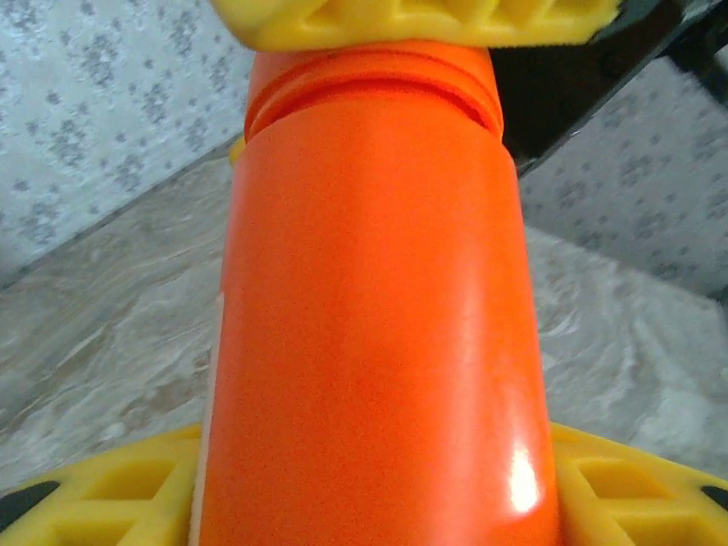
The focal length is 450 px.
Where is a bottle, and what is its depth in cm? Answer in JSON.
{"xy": [375, 329], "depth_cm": 5.5}
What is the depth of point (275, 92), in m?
0.07
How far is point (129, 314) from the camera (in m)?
0.43
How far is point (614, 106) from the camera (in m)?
0.56
